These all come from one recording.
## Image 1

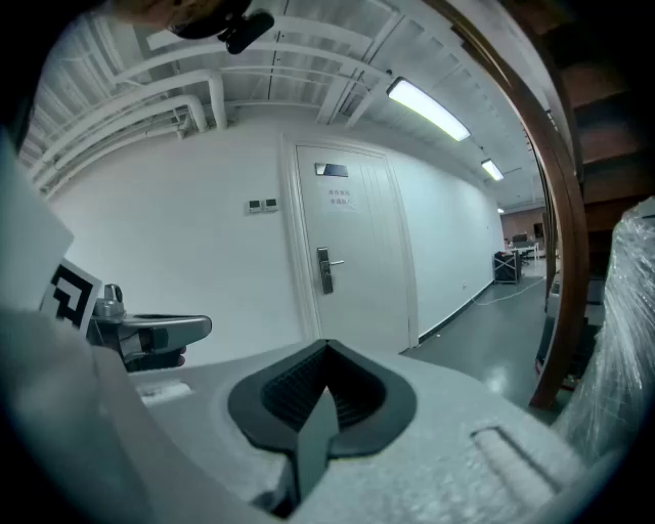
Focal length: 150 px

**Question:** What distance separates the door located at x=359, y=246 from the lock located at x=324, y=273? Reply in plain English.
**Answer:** Approximately 0.356 m.

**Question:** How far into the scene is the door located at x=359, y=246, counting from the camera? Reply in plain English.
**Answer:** Roughly 1.191 m from the viewpoint.

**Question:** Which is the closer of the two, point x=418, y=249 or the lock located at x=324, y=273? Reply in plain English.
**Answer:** That would be the lock located at x=324, y=273.

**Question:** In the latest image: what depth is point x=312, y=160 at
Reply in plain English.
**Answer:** Estimated at 1.084 m.

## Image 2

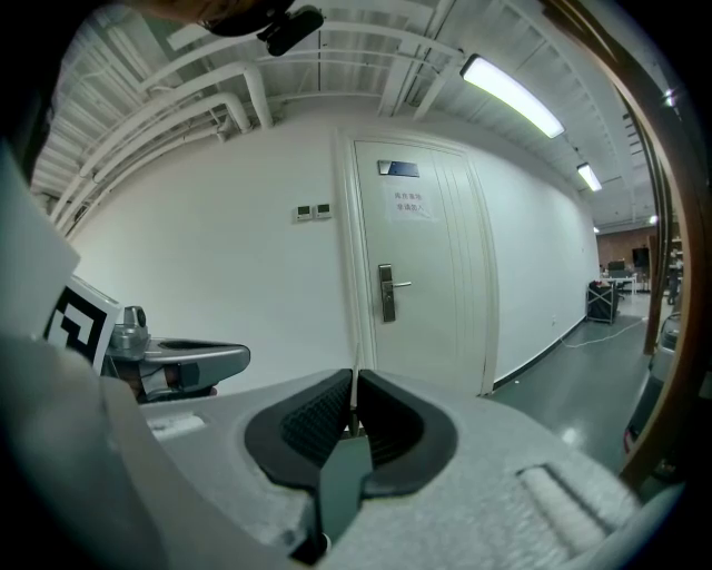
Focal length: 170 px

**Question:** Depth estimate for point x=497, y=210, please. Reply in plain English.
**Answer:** The depth is 1.052 m.

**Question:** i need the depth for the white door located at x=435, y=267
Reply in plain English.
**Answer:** It's roughly 0.979 m from the lens.

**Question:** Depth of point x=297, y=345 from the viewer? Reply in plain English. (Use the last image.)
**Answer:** Depth: 0.858 m.

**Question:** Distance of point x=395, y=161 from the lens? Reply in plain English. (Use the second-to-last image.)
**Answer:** The camera is 1.393 m from point x=395, y=161.

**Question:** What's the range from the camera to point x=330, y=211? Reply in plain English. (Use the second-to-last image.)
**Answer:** That's 1.119 m.

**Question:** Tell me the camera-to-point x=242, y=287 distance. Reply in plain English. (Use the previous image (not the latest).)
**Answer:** Roughly 0.878 m.

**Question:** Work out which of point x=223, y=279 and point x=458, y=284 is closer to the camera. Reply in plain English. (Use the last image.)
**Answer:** Point x=223, y=279 sits closer.

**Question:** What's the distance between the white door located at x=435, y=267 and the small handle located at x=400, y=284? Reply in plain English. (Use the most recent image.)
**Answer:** Roughly 0.259 m.

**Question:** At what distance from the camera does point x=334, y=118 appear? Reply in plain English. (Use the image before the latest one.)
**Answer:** I'd estimate 1.082 m.

